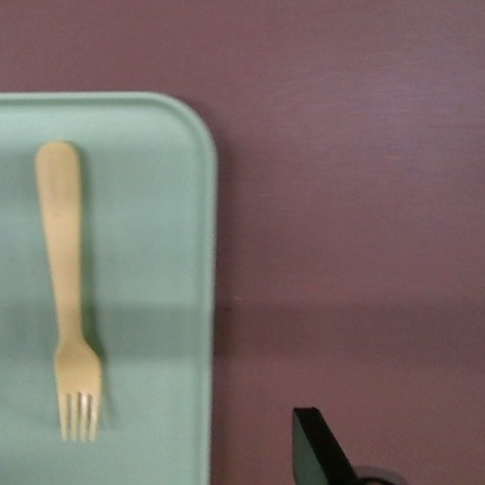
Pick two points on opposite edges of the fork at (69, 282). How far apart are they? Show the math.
Physical span ≈ 16.1 cm
Opposite edges: (56, 141), (84, 439)
Apparent span = √((84 − 56)² + (439 − 141)²) = 299 px
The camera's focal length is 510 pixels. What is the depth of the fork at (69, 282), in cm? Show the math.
Distance = focal length × physical span / apparent span = 510 × 16.1 / 299 = 27.5 cm
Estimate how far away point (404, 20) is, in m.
0.225
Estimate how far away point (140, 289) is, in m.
0.260
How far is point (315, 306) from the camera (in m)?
0.253
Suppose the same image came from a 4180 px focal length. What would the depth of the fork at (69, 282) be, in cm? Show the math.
Distance = focal length × physical span / apparent span = 4180 × 16.1 / 299 = 225.1 cm
